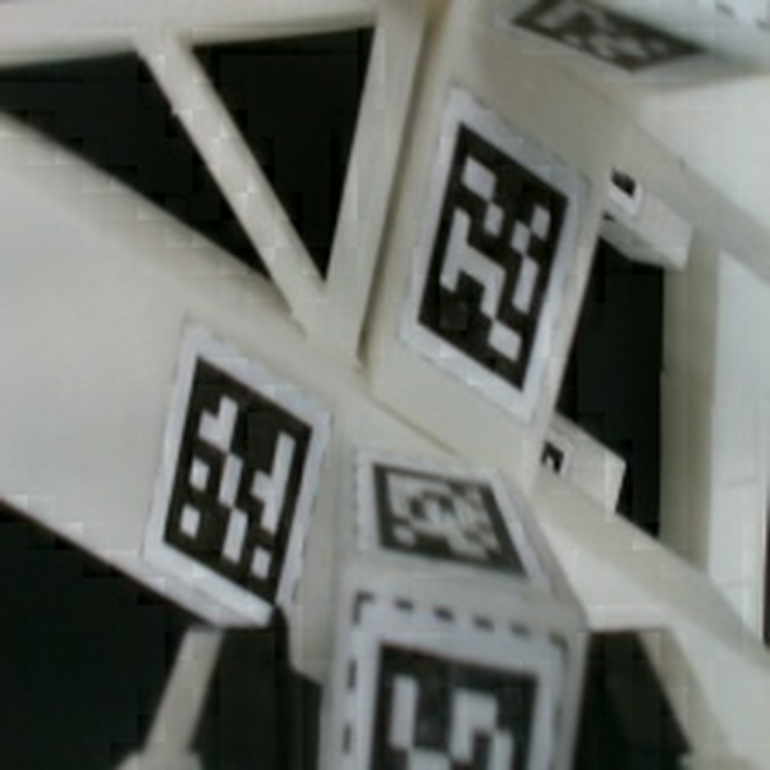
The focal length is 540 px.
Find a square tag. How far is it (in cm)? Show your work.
Position in the image: (245, 452)
Opposite edges: (163, 462), (314, 494)
Apparent size = √((314 − 163)² + (494 − 462)²) = 154 px
Actual size ≈ 2.6 cm
Depth = focal length × actual size / apparent size = 540 × 2.6 / 154 = 9.1 cm
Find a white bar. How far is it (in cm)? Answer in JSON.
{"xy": [187, 84], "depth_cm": 9.0}
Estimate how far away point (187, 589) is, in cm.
9.5
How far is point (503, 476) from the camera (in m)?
0.095
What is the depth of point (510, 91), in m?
0.088
